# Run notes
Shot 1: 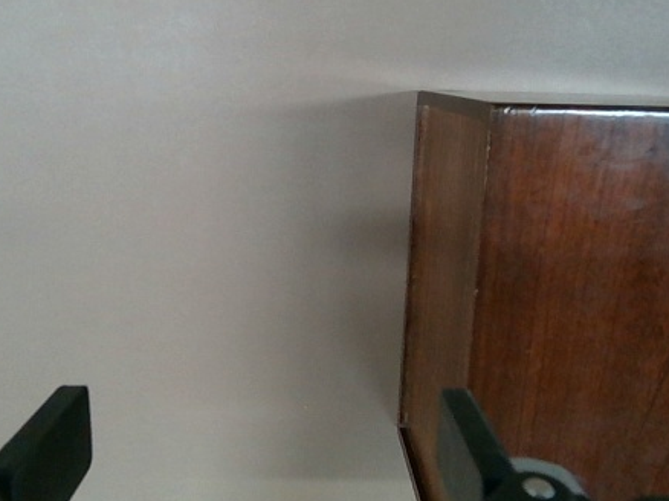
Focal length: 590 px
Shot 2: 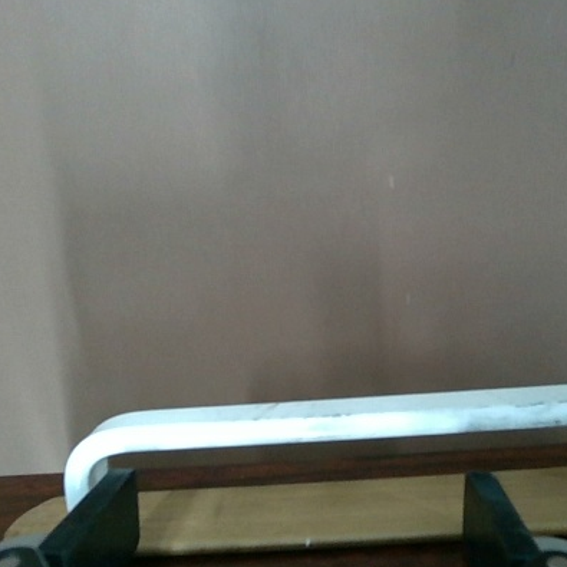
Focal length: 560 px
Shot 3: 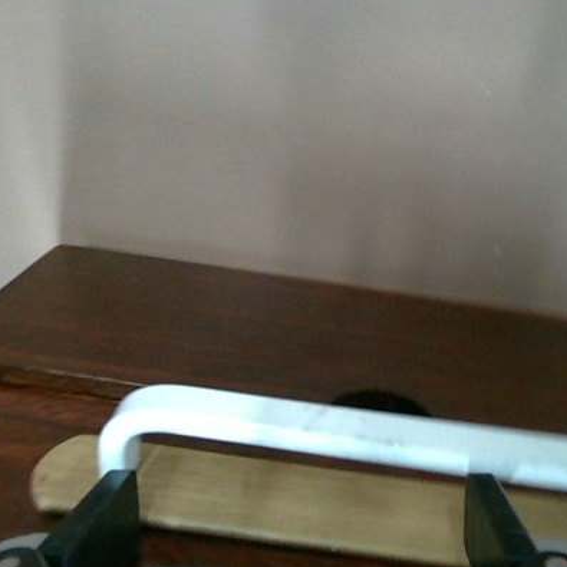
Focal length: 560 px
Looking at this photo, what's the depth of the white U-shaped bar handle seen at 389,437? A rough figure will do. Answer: About 15 cm from the camera.
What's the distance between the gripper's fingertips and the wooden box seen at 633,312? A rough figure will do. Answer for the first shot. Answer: 29 cm, roughly.
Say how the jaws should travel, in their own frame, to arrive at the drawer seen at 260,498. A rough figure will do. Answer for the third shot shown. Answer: Go 1 cm left, 0 cm up and 0 cm back.
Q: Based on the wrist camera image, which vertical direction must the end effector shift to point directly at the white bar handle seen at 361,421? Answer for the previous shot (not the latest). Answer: Up.
